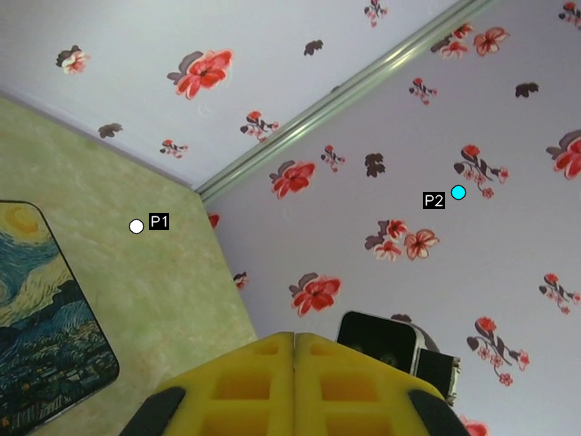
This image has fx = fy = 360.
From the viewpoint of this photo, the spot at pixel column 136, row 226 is 58.7 centimeters away.
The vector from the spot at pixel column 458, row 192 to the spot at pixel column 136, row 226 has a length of 61.3 centimeters.
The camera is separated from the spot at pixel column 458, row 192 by 71.9 centimeters.
